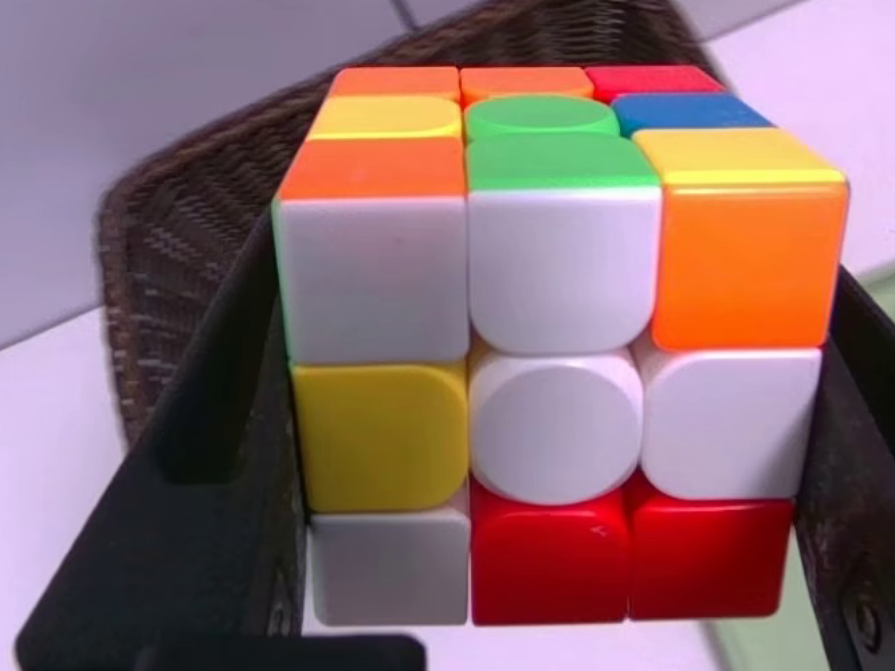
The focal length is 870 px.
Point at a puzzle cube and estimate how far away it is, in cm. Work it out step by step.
Pixel: (552, 364)
Edge pixels: (470, 428), (642, 428)
Size in pixels = 642 − 470 = 172 px
Physical size ≈ 2.0 cm
Distance = focal length × physical size / size in pixels = 870 × 2.0 / 172 = 10.1 cm
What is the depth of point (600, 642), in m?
0.388
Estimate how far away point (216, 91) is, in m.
0.423
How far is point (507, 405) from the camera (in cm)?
9.9
